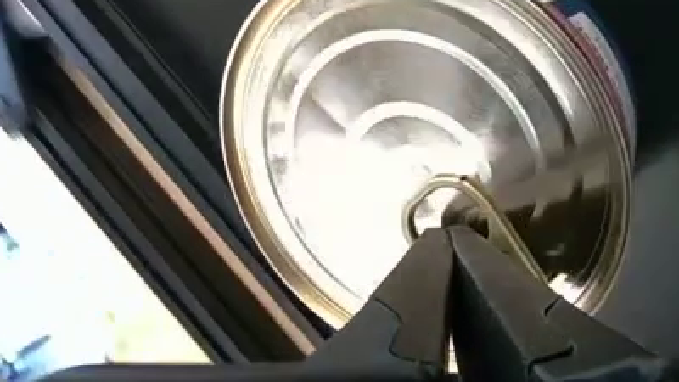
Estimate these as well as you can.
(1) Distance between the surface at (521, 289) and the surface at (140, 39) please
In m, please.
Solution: That's roughly 0.180 meters.
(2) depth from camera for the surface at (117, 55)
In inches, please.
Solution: Looks like 8.2 inches.
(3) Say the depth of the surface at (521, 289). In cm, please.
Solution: Estimated at 7.5 centimeters.
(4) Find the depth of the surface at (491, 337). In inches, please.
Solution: Roughly 2.9 inches.
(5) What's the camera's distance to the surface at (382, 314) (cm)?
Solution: Roughly 7.0 centimeters from the viewpoint.
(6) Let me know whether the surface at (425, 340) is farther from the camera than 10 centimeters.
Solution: No.
